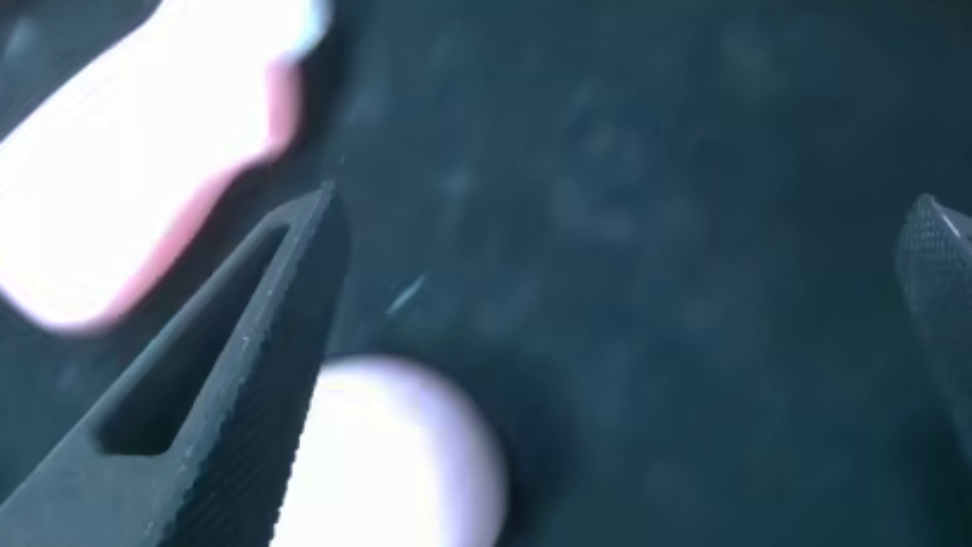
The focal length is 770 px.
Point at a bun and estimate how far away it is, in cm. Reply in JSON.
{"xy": [381, 508], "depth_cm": 17.7}
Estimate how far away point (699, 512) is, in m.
0.205
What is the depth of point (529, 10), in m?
0.217
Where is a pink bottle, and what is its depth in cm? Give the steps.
Location: (123, 154)
Edges: (94, 59), (224, 189)
Size in the image = sqrt((224 - 94)^2 + (189 - 59)^2) = 184 px
Real size ≈ 4.9 cm
Distance from the camera = focal length * real size / size in the image = 770 * 4.9 / 184 = 20.5 cm
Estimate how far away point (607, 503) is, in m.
0.208
